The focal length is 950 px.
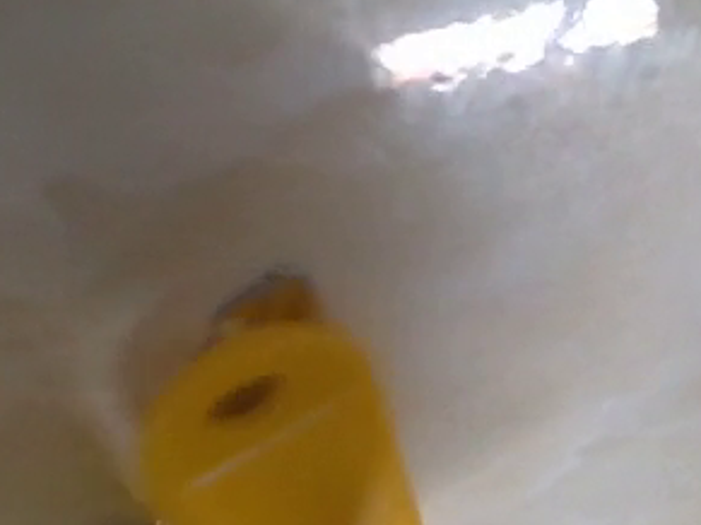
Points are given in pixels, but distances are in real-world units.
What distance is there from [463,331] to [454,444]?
16mm

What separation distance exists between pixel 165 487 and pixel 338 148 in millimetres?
34

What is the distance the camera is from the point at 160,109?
6.1cm

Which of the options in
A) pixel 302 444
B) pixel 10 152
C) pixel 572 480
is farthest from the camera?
pixel 572 480

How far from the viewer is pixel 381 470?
0.284 feet

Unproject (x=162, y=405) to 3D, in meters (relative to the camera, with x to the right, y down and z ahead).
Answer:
(-0.015, 0.012, 0.077)

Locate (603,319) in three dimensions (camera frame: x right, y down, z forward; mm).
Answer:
(23, 5, 89)

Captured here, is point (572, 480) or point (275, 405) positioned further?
point (572, 480)

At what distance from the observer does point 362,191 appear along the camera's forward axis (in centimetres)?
7.0

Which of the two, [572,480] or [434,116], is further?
[572,480]

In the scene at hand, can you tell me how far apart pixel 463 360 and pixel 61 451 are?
0.036m

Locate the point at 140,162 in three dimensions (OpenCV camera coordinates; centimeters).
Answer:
(-1.4, -0.7, 6.2)

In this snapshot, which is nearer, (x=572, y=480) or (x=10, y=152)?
(x=10, y=152)

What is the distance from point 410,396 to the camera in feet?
0.286

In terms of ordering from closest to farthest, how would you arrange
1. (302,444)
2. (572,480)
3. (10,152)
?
(10,152), (302,444), (572,480)

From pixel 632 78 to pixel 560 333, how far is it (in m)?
0.026

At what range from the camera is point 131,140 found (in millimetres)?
61

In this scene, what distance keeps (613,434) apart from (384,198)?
4.5 centimetres

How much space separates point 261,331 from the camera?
75 mm

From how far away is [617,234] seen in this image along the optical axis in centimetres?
8.2

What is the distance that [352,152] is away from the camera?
0.223 ft

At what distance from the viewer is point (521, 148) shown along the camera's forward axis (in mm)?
73
